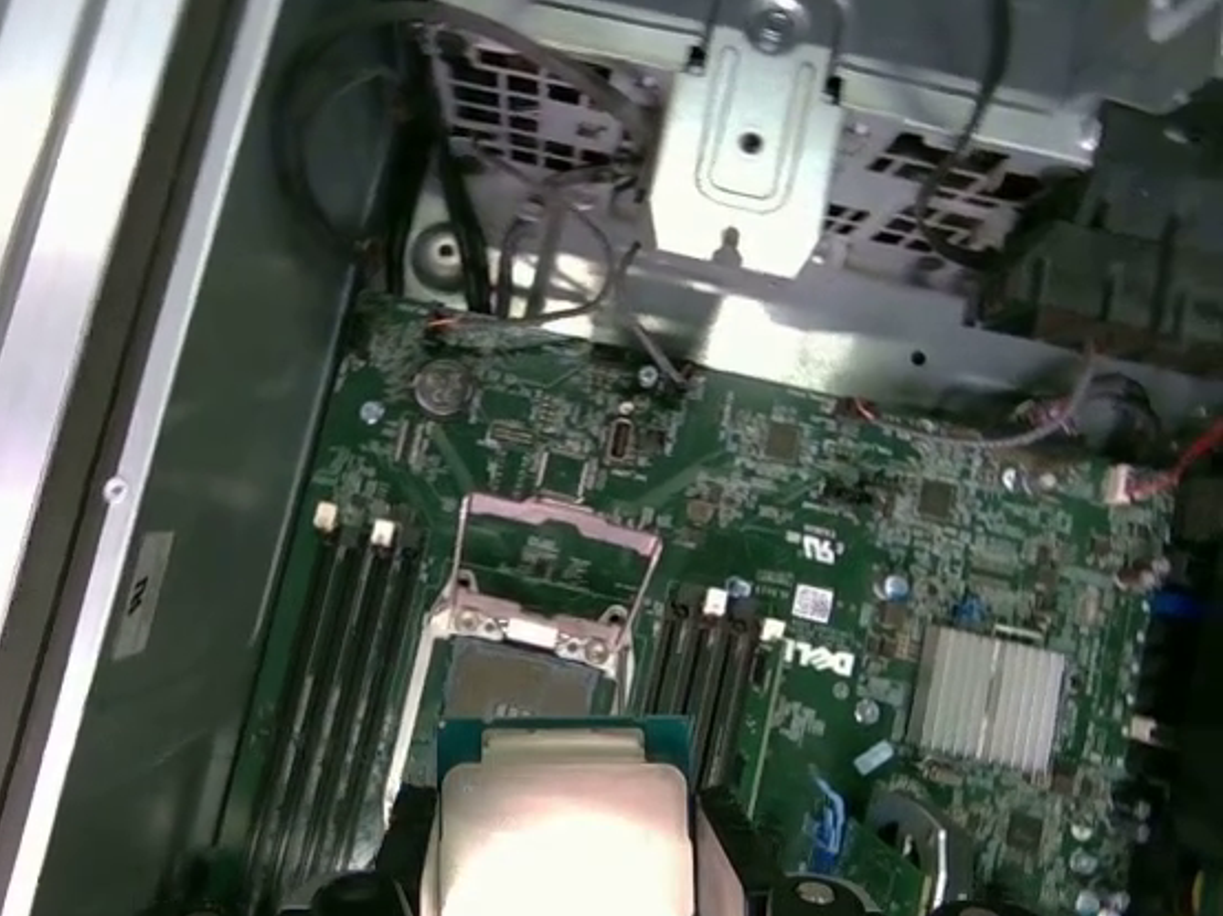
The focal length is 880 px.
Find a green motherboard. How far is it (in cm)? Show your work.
Position in the image: (886, 616)
Edge pixels: (278, 593), (1119, 777)
Span in the image = √((1119 - 278)² + (777 - 593)²) = 861 px
True span ≈ 30.1 cm
Depth = focal length × true span / span in the image = 880 × 30.1 / 861 = 30.8 cm
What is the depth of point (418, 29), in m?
0.259
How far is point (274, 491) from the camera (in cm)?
28.8
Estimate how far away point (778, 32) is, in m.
0.245
